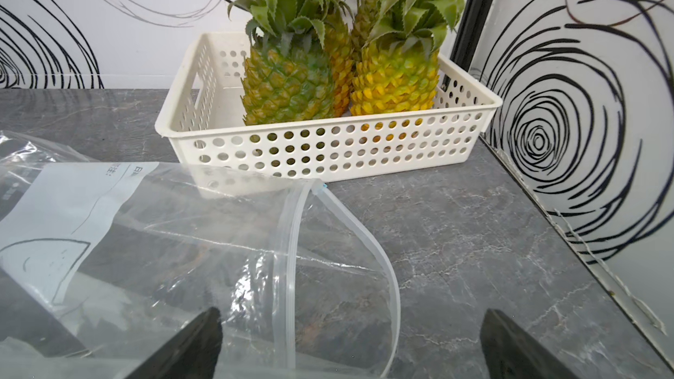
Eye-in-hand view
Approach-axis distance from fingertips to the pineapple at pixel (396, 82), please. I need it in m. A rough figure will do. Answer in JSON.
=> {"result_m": 0.23}
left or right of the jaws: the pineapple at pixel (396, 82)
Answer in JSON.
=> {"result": "right"}
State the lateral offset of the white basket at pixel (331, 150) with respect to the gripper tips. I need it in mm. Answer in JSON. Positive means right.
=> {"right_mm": -23}
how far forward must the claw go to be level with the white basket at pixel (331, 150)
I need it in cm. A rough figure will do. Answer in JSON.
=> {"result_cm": 19}
